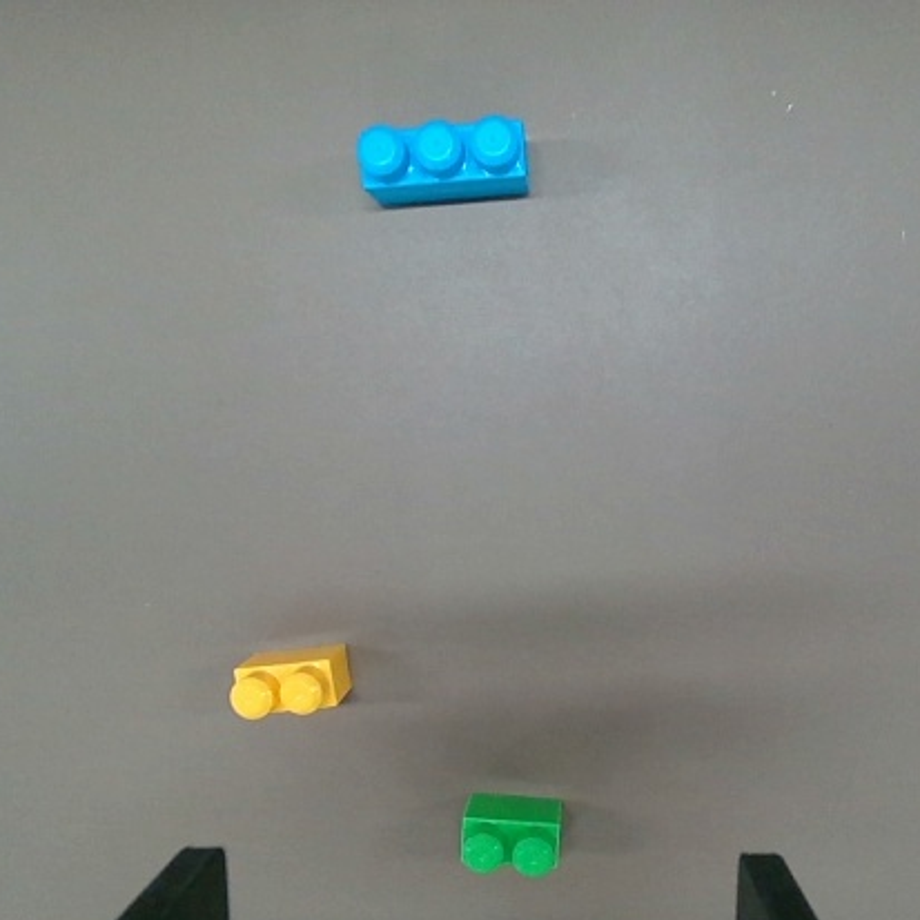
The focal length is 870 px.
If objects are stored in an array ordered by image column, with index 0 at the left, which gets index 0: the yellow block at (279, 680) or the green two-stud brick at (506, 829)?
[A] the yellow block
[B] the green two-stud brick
[A]
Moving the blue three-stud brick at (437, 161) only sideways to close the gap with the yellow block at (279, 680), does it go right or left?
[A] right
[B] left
[B]
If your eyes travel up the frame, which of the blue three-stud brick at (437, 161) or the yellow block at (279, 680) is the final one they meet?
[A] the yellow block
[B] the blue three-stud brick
[B]
